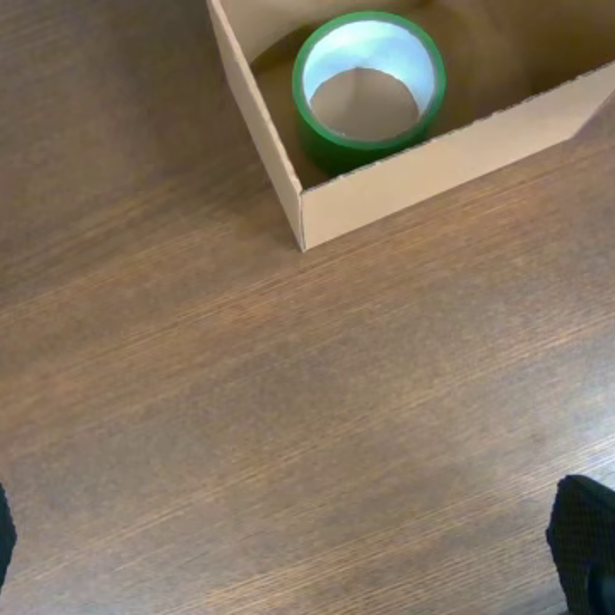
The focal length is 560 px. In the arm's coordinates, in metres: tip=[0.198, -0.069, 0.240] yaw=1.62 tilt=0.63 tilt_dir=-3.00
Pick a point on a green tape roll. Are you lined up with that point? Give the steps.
Green tape roll: at (368, 40)
Where the gripper would land if lowered straight down: (314, 433)
Offset right in the image ≈ 0.035 m
Offset up in the image ≈ 0.243 m
Image right, in the arm's axes = (cos(yaw), sin(yaw)) = (cos(1.62), sin(1.62)) = (-0.049, 0.999)
Image up, in the arm's axes = (-sin(yaw), cos(yaw)) = (-0.999, -0.049)
Move = offset right · image right + offset up · image up = 0.035 · (-0.049, 0.999) + 0.243 · (-0.999, -0.049) = (-0.244, 0.023) m
New position = tip + move = (0.198, -0.069) + (-0.244, 0.023) = (-0.046, -0.046) m
Distance to move = √((-0.244)² + 0.023²) = 0.245 m
Lined up (within 0.02 m)? 0.245 ≥ 0.02, so no
